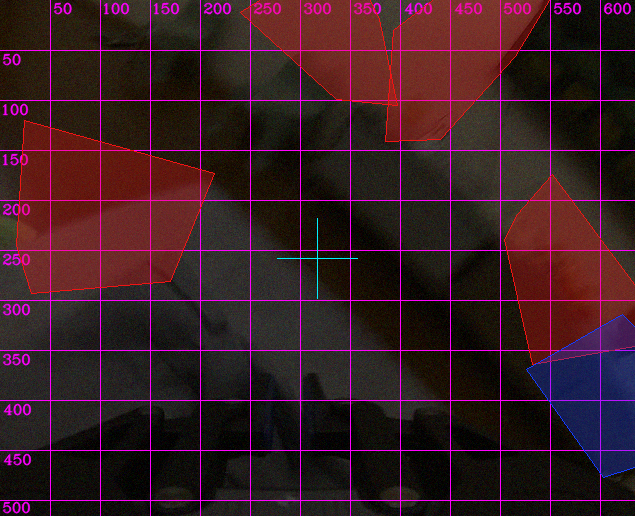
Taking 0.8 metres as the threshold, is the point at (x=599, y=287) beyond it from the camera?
yes

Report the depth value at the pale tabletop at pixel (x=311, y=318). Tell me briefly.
0.43 metres, roughly.

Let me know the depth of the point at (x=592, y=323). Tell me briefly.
1.24 metres from the camera.

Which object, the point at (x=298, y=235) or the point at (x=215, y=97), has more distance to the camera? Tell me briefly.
The point at (x=215, y=97) is further.

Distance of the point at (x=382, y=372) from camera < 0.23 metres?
no

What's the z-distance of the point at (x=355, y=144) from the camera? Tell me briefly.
1.32 metres from the camera.

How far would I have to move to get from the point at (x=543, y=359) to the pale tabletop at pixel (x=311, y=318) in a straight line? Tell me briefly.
I'd say 1.13 metres.

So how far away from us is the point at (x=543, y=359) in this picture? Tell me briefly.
It's roughly 1.16 metres from the lens.

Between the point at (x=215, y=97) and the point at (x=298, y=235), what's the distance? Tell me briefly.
Close to 1.02 metres.

